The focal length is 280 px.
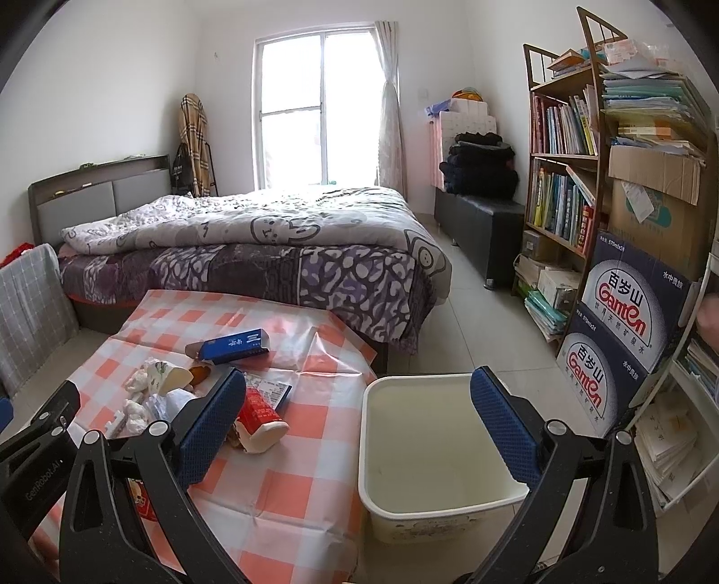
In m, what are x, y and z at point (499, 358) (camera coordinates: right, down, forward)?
(0.460, 0.213, 0.816)

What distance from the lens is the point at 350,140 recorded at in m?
2.371

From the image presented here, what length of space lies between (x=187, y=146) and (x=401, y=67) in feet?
7.091

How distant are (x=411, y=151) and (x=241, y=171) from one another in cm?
171.3

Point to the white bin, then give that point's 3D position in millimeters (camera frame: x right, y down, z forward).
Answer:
(431, 458), at (129, 293, 421)

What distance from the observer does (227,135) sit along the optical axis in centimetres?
232.1

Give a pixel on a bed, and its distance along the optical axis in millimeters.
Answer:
(269, 252), 688 millimeters

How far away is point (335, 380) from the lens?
40.8 cm

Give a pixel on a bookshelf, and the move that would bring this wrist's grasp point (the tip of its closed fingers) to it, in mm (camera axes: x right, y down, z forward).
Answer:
(565,179), offset (764, -460, 622)

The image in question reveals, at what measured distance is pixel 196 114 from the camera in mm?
2023

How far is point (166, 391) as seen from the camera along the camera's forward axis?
32.1cm

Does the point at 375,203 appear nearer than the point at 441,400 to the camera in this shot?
No

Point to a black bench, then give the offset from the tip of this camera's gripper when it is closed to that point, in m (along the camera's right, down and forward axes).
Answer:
[485,224], offset (0.587, -0.359, 1.041)

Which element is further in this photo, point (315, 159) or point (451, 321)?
point (315, 159)

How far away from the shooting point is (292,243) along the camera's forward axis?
710 millimetres

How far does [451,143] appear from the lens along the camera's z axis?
1752 mm

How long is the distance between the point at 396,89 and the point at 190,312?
251.5 centimetres

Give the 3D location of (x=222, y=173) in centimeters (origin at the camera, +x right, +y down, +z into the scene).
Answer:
(-147.0, -129.1, 250.9)

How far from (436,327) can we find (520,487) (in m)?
0.752

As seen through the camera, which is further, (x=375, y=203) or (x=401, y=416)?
(x=375, y=203)

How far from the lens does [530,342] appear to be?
0.875 m
